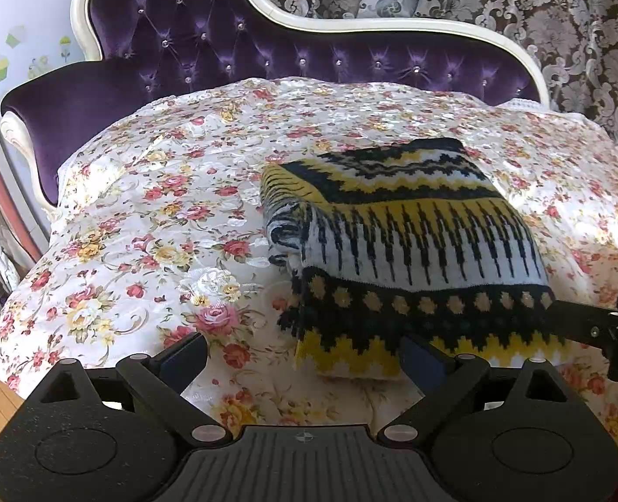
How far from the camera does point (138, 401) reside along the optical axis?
0.068 m

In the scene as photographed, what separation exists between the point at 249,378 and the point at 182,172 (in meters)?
0.280

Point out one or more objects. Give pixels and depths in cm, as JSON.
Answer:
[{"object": "folded knit garment", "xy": [412, 251], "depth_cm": 18.7}, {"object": "floral bedspread", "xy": [141, 243], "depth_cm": 24.2}]

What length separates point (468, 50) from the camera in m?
0.611

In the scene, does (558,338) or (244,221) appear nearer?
(558,338)

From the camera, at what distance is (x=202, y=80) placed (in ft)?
2.365

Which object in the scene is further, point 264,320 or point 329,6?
point 329,6

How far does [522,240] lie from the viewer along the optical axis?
18.0 centimetres

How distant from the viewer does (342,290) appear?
0.161 metres

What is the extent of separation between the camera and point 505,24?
22.32 inches

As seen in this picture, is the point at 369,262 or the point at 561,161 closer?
the point at 369,262

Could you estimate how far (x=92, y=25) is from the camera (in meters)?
0.503

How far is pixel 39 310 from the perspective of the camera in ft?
0.589

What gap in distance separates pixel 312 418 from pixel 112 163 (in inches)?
18.61

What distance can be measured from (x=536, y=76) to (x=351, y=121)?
617 mm

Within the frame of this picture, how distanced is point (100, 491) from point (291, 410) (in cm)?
12.1

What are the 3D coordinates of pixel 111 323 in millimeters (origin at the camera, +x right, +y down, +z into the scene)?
(-122, 44, 172)

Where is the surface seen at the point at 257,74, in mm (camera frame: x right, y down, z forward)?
(-127, -449, 730)
